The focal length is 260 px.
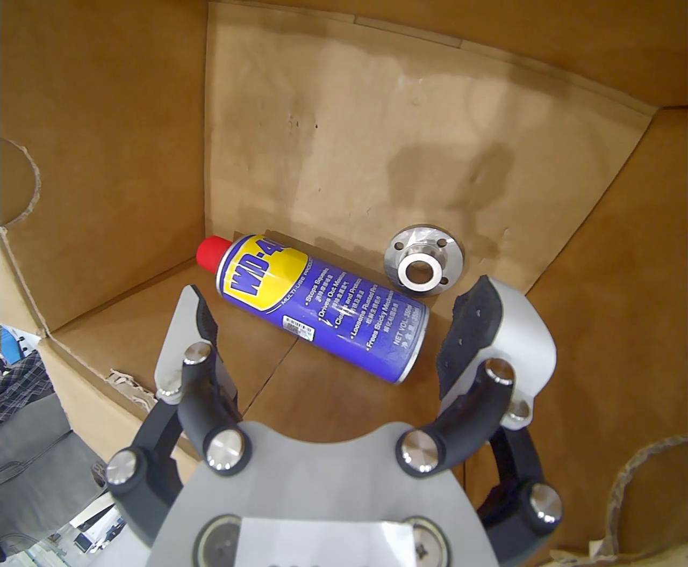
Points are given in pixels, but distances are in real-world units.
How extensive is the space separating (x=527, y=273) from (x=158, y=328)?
26.9 cm

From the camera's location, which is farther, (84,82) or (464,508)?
(84,82)

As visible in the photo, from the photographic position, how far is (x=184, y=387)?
78 mm

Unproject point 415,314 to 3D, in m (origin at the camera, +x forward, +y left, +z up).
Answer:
(0.173, -0.055, -0.028)

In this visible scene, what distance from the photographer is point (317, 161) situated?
19.2 centimetres

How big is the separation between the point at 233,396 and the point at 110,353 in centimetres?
13.5

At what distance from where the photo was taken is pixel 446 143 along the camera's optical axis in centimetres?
15.7

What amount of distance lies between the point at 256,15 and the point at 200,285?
21.3cm

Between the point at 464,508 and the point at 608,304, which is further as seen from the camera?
the point at 608,304

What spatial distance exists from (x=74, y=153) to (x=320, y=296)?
0.556 feet

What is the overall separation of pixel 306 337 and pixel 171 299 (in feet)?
0.405

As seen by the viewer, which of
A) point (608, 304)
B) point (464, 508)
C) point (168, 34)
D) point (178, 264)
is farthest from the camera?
point (178, 264)

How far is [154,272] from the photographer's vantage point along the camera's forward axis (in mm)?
230

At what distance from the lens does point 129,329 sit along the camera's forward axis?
184 millimetres

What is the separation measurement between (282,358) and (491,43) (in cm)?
23.5

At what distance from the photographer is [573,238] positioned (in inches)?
5.88

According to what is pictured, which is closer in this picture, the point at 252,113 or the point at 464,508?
the point at 464,508

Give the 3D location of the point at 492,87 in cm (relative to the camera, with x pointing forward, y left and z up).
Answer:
(13.6, -9.0, 10.5)

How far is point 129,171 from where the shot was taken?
0.175 metres

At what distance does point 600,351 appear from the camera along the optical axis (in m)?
0.100

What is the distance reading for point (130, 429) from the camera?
0.146 m

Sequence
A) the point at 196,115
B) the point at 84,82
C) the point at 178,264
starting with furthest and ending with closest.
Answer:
1. the point at 178,264
2. the point at 196,115
3. the point at 84,82

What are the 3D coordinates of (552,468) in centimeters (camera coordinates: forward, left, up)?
(9.7, -9.2, -8.1)
